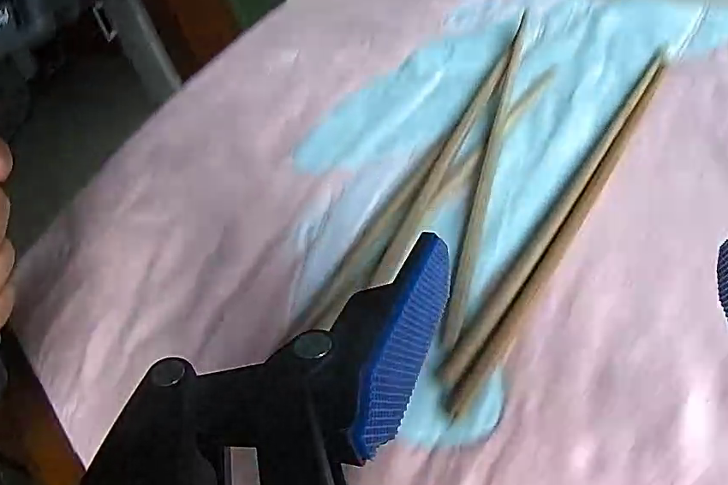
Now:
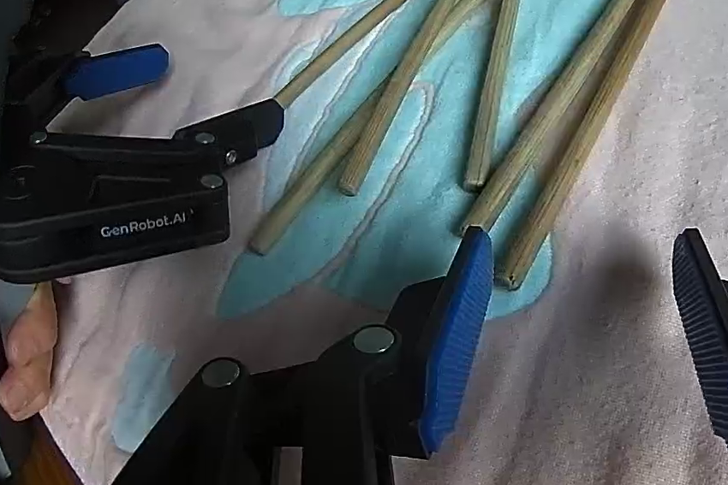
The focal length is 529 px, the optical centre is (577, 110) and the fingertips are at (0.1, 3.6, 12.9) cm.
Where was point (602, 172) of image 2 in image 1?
[543, 341]
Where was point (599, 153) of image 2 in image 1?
[542, 326]
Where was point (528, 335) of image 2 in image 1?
[482, 458]
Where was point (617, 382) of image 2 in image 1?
out of view
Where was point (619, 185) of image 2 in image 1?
[555, 352]
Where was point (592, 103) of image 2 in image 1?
[532, 279]
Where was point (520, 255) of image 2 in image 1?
[470, 392]
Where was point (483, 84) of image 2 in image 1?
[459, 263]
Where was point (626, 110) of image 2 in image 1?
[566, 291]
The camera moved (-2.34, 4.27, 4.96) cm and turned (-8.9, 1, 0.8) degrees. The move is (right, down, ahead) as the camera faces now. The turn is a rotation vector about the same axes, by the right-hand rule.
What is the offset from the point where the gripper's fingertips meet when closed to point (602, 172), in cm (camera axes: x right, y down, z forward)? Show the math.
Same point in image 1: (543, 341)
Lens distortion: too large to triangulate
Depth: about 15.9 cm
Right of the camera = (x - centre x) * depth / focal length = (602 - 577) * 15.9 / 529 = 0.8 cm
Down from the camera = (y - centre y) * depth / focal length = (172 - 110) * 15.9 / 529 = 1.9 cm
Offset = (right, down, depth) - fingertips = (0.8, 1.9, 15.9) - (0.1, 3.6, 12.9) = (0.7, -1.7, 3.0) cm
Between the fingers? no
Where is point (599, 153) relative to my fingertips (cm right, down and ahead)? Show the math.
Same point in image 1: (542, 326)
Lens distortion: too large to triangulate
Depth: about 16.3 cm
Right of the camera = (x - centre x) * depth / focal length = (599 - 577) * 16.3 / 529 = 0.7 cm
Down from the camera = (y - centre y) * depth / focal length = (153 - 110) * 16.3 / 529 = 1.3 cm
Offset = (right, down, depth) - fingertips = (0.7, 1.3, 16.3) - (0.1, 3.6, 12.9) = (0.6, -2.3, 3.4) cm
Between the fingers? no
